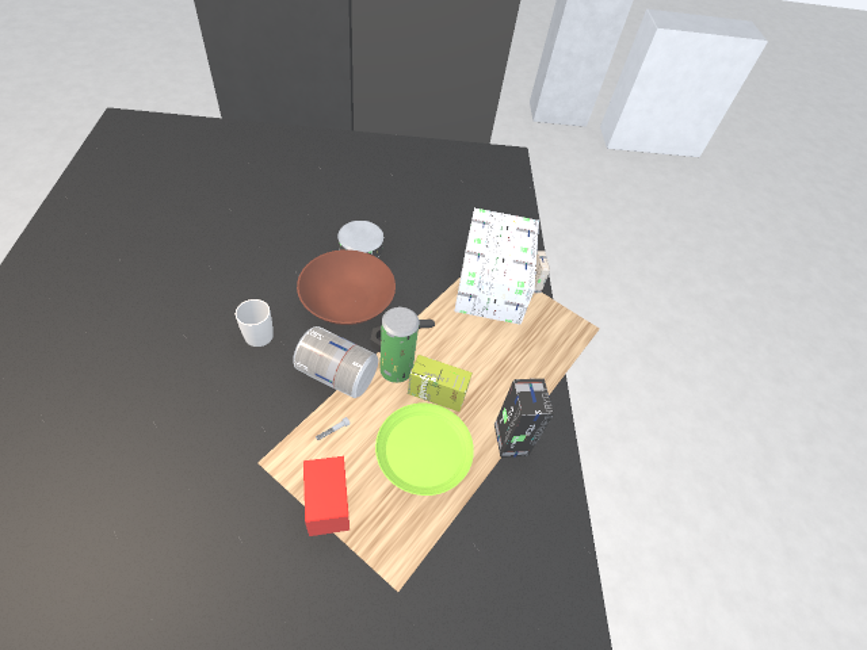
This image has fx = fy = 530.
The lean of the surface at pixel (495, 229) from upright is 90°.
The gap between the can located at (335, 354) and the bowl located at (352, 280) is 1.9 centimetres.
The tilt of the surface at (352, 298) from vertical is 90°.
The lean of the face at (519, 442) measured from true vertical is 0°.
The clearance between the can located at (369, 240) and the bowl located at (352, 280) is 1.4 centimetres.
